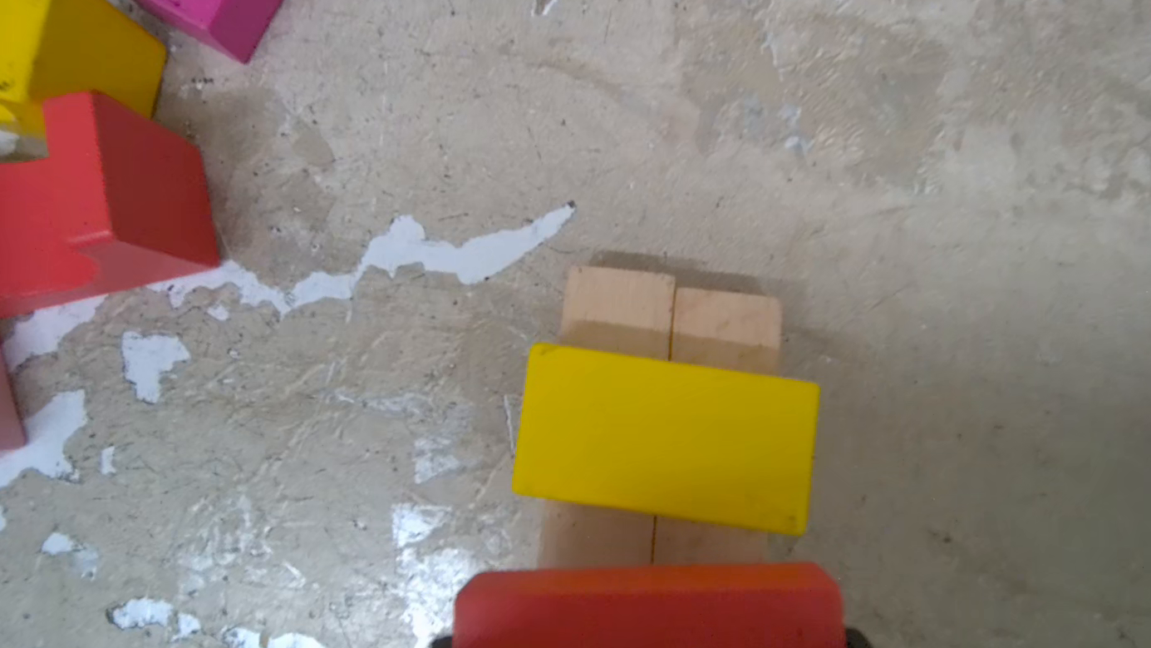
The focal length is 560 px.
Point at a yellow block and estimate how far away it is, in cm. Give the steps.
Pixel: (646, 435)
Edge pixels: (521, 417), (812, 460)
Span in pixels = sqrt((812 - 521)**2 + (460 - 417)**2) = 294 px
True span ~ 5.7 cm
Depth = focal length * true span / span in pixels = 560 * 5.7 / 294 = 10.9 cm
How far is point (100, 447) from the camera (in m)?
0.14
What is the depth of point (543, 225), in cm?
14.1
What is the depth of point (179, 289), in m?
0.14
